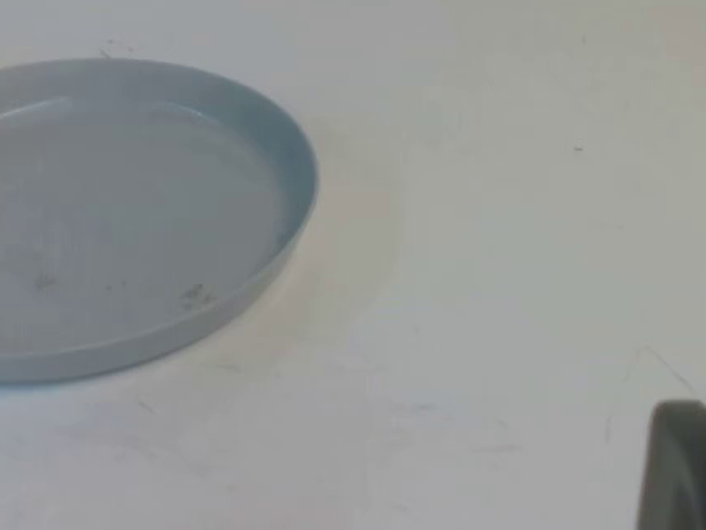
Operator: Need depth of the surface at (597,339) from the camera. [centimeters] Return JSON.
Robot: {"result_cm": 33.4}
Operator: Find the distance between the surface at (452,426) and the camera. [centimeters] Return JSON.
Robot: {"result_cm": 30.6}
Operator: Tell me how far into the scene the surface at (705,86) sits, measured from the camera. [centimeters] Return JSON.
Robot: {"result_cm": 45.4}
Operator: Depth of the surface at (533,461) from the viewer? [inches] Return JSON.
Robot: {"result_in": 11.7}
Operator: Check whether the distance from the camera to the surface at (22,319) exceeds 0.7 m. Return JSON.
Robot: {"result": false}
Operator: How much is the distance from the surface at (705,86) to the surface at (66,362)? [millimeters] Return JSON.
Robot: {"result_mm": 305}
